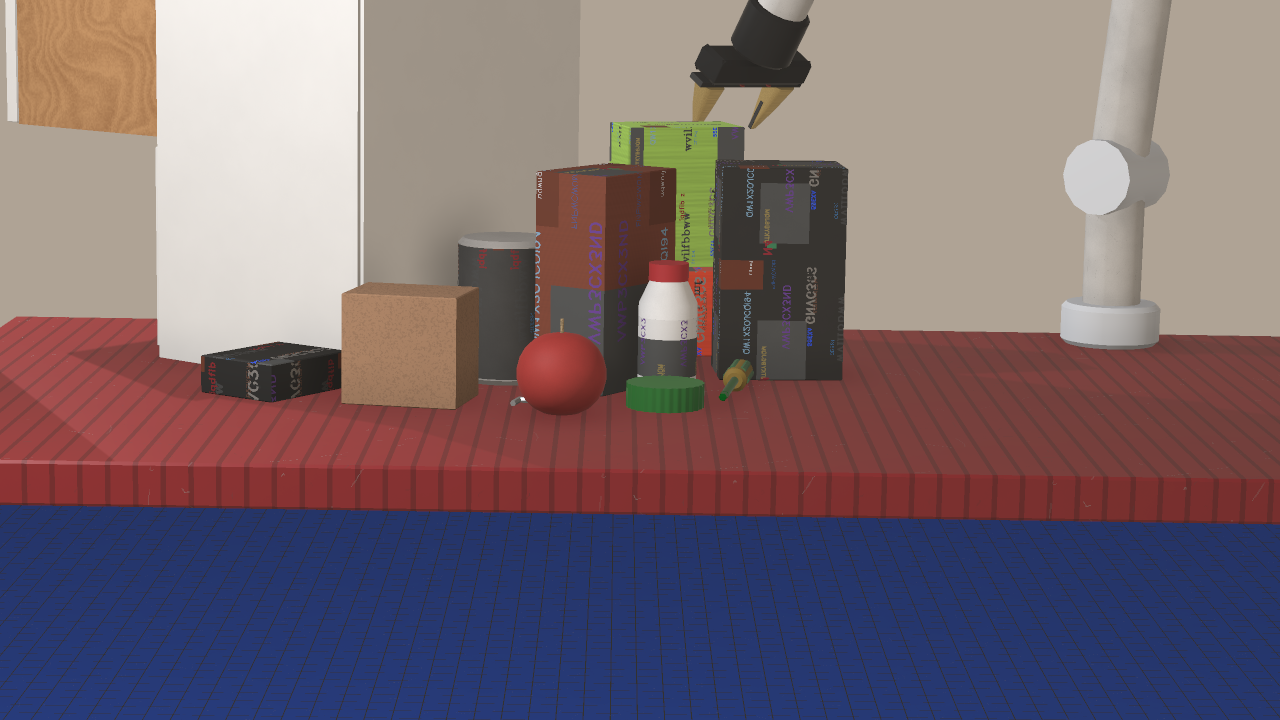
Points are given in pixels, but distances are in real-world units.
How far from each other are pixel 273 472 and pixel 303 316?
327 mm

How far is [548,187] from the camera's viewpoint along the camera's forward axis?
6.792ft

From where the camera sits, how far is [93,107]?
88.15 inches

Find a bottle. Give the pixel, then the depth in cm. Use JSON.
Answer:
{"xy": [667, 322], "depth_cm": 205.4}

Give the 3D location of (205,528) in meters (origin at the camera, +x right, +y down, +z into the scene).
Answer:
(-0.836, 0.324, 5.328)

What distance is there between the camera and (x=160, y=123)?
217.8cm

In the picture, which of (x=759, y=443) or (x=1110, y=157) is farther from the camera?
(x=1110, y=157)

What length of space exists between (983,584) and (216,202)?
3.040m

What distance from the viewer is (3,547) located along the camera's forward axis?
202.54 inches

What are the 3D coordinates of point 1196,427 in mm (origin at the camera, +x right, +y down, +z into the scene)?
(399, 48, 1984)

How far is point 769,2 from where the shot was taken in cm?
251.6

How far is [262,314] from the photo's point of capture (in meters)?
2.134

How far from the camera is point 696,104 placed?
2.558 meters

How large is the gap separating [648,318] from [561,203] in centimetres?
10.8

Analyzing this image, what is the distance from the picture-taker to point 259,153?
6.940 feet

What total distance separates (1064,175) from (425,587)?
2.722 metres

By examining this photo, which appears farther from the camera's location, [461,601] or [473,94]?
[461,601]

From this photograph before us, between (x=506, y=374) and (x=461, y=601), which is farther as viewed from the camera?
(x=461, y=601)
